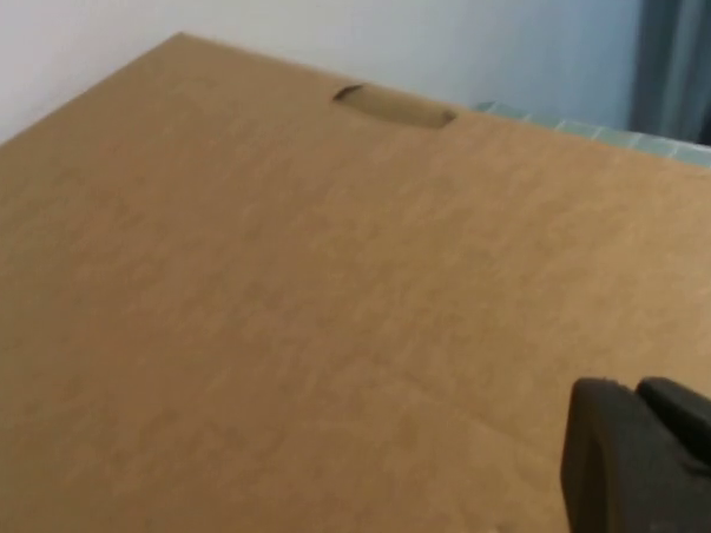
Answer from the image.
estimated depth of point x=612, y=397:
0.107m
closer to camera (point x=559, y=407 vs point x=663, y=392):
point x=663, y=392
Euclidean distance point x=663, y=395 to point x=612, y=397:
0.008m
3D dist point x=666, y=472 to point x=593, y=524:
0.020m
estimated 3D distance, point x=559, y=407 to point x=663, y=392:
0.126m
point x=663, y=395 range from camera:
0.107m
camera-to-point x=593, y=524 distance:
0.101m
